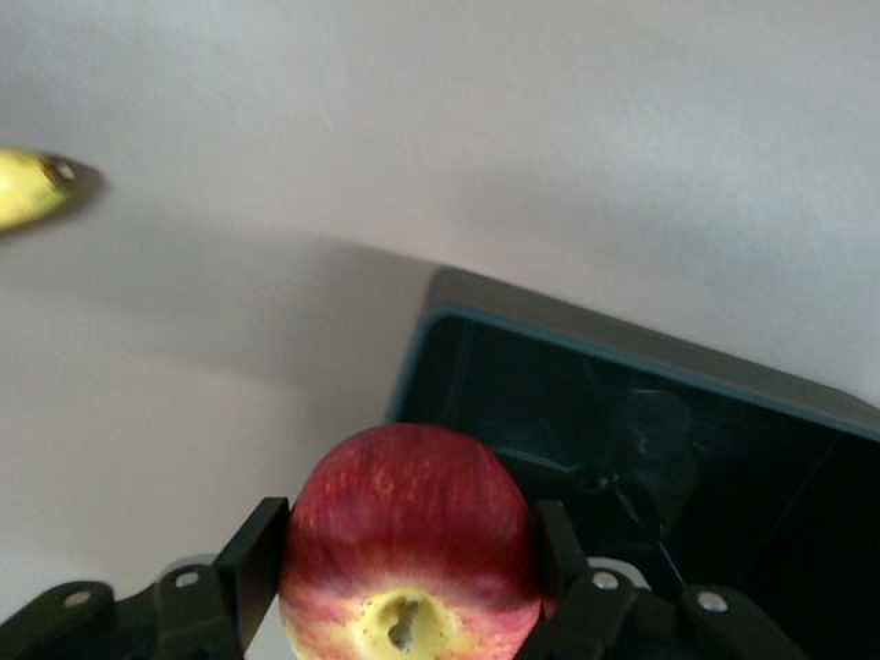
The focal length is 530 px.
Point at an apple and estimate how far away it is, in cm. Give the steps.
Pixel: (411, 543)
Edge pixels: (288, 541), (532, 541)
Apparent size = 532 - 288 = 244 px
Physical size: about 6.1 cm
Distance from the camera = focal length * physical size / apparent size = 530 * 6.1 / 244 = 13.2 cm
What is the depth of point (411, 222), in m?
0.302
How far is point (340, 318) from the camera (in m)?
0.322
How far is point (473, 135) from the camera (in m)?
0.285
